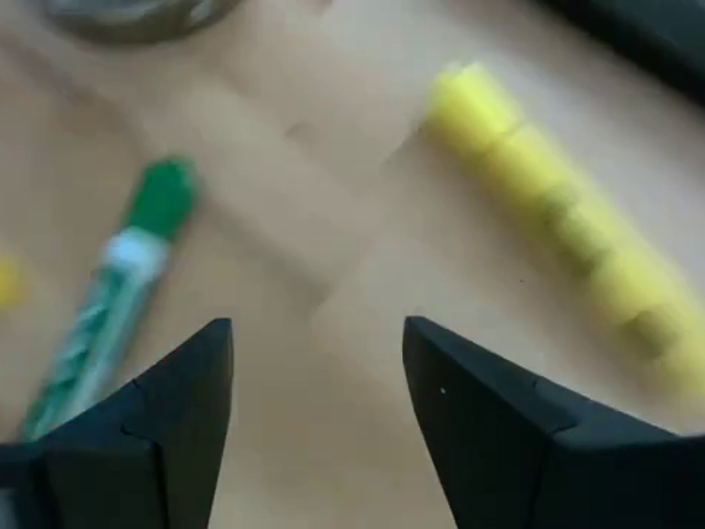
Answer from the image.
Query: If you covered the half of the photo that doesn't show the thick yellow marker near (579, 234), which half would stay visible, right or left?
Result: right
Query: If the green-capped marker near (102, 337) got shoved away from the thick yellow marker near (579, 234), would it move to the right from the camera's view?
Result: no
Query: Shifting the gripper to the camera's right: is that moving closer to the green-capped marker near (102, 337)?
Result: no
